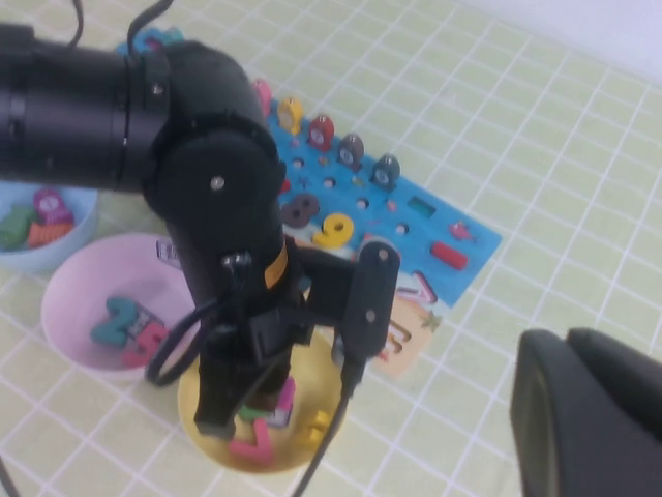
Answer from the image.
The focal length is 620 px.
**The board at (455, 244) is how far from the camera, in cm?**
56.5 cm

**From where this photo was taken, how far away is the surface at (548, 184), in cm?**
61.7 cm

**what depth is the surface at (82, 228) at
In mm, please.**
513 mm

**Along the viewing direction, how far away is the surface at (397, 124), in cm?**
64.9 cm

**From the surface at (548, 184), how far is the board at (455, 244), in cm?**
12.8 cm

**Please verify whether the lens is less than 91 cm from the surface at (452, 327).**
yes

